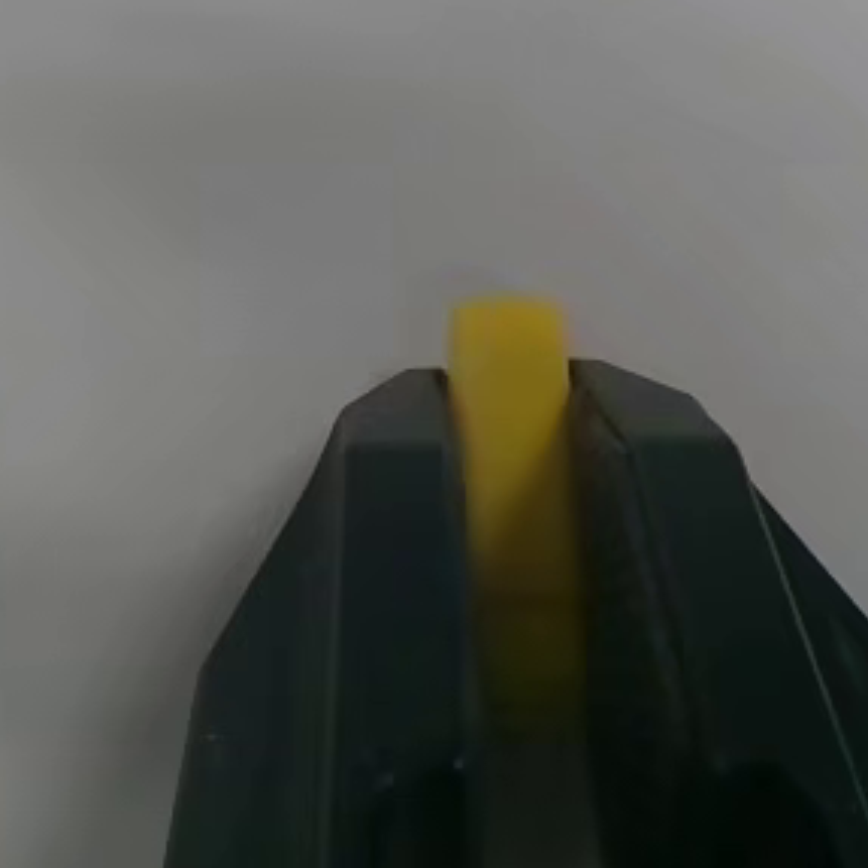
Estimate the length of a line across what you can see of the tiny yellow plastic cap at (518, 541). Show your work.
Physical size ~ 3.2 cm
Endpoints: (504, 294), (529, 732)
Size in the image = sqrt((529 - 504)**2 + (732 - 294)**2) = 439 px
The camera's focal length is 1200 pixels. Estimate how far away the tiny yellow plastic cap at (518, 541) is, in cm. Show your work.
Distance from the camera = focal length * physical size / size in the image = 1200 * 3.2 / 439 = 8.7 cm
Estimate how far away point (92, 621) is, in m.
0.093
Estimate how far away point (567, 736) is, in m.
0.082
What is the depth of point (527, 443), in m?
0.085
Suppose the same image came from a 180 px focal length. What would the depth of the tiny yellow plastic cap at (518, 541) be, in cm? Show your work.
Distance from the camera = focal length * physical size / size in the image = 180 * 3.2 / 439 = 1.3 cm
